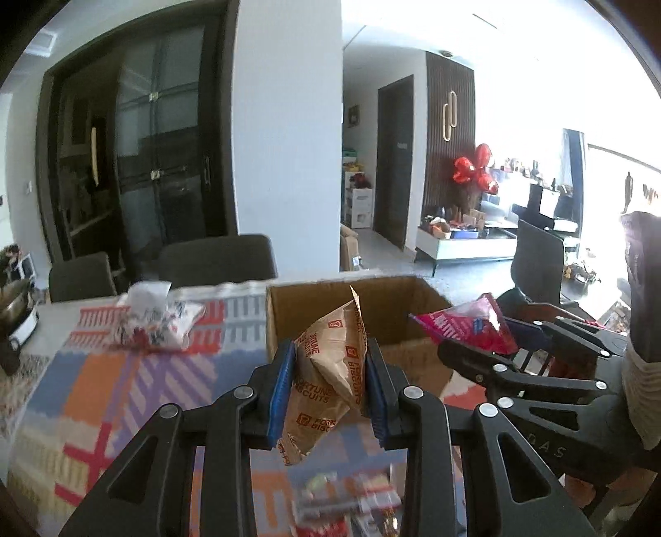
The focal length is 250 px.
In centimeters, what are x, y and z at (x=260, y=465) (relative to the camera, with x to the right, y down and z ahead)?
(-8.4, 23.3, 25.1)

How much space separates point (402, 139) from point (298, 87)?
6.475 ft

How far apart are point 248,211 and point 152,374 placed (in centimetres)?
111.9

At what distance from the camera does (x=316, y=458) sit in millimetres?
266

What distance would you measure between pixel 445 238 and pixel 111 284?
7.885ft

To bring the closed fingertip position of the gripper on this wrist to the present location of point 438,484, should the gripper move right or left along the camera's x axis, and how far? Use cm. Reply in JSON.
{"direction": "right", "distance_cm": 2.6}

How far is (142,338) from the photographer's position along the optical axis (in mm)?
395

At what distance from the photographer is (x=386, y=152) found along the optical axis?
309.2 centimetres

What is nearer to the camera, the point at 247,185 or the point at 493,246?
the point at 247,185

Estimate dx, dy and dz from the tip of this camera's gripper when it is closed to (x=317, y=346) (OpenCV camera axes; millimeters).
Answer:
(-4, -5, -18)

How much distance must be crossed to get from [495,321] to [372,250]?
9.267 feet

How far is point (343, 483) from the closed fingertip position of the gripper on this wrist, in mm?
233

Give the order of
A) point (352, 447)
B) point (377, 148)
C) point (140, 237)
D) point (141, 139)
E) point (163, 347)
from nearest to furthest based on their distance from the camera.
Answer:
point (352, 447), point (163, 347), point (141, 139), point (140, 237), point (377, 148)

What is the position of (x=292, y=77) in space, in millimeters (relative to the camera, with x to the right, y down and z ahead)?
(-183, -1086, 1025)

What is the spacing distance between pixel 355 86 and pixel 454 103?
2023 mm

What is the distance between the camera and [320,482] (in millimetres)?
229

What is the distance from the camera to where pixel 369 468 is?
0.251 metres

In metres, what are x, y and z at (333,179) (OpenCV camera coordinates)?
(0.035, -0.573, 1.366)

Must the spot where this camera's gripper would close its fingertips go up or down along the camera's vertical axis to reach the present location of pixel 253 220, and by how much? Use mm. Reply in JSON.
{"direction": "up", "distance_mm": 370}

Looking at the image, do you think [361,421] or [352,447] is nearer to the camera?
[352,447]

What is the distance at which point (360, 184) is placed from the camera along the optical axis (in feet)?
11.899

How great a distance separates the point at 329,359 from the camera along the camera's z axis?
0.106 m

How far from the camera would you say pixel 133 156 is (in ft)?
3.472

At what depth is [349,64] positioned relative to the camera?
239.7cm

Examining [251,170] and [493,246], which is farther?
[493,246]

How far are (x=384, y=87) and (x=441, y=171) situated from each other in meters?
1.532

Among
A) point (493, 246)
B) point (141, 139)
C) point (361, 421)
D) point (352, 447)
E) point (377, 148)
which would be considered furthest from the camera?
point (377, 148)
